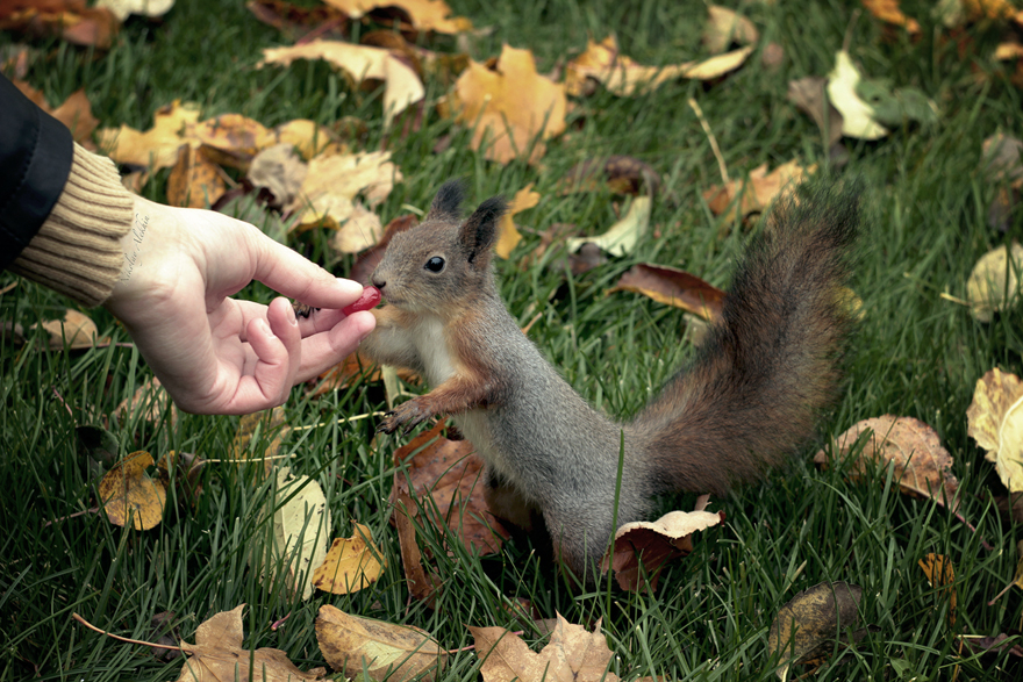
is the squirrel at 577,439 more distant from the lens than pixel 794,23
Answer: No.
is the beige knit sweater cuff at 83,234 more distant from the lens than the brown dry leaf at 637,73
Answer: No.
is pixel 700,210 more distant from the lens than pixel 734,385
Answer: Yes.
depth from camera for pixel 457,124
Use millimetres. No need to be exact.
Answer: 954
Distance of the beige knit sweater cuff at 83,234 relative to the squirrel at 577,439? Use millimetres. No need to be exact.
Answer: 272
